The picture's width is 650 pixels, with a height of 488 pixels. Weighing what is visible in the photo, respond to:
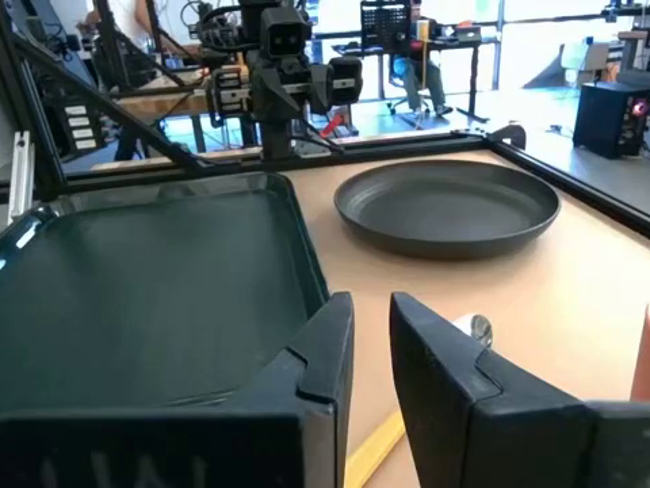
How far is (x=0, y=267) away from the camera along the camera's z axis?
1.650 feet

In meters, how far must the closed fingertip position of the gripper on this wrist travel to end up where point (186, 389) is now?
0.25

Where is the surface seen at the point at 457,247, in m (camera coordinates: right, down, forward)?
(0.124, 0.003, 0.415)

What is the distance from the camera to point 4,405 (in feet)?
1.03

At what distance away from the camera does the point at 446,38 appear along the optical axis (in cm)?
446.2

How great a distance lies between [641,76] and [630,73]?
0.11 m

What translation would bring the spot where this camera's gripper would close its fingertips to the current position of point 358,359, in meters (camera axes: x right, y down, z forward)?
(0.011, 0.067, 0.218)

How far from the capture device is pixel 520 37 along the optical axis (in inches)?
182.74

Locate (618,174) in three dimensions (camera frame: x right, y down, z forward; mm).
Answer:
(2059, -490, 3027)

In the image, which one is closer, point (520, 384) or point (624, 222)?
point (520, 384)

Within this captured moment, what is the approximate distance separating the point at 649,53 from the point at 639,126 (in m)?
0.70

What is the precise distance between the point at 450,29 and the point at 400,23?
0.57 metres

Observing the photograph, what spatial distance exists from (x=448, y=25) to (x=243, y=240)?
15.434ft

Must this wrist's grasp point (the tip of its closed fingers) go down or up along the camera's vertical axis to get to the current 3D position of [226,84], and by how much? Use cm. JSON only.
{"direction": "up", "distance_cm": 20.3}

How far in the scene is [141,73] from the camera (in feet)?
6.26

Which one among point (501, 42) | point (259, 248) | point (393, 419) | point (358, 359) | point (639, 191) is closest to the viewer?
point (393, 419)

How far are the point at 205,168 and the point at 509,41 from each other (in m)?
4.94

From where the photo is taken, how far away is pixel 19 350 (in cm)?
36.8

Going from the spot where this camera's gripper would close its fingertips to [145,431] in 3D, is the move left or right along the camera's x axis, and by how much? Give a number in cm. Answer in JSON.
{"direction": "left", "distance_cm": 2.8}

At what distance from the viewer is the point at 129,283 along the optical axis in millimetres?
450

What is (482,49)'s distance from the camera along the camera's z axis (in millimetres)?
4710

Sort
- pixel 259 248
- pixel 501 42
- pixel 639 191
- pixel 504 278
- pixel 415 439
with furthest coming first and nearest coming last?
1. pixel 501 42
2. pixel 639 191
3. pixel 259 248
4. pixel 504 278
5. pixel 415 439

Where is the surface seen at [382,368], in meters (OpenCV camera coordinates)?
(0.041, 0.089, 0.318)

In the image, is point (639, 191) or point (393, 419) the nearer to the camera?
point (393, 419)

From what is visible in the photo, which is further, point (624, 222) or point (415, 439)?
point (624, 222)

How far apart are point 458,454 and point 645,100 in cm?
406.6

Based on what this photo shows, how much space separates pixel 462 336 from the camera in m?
0.08
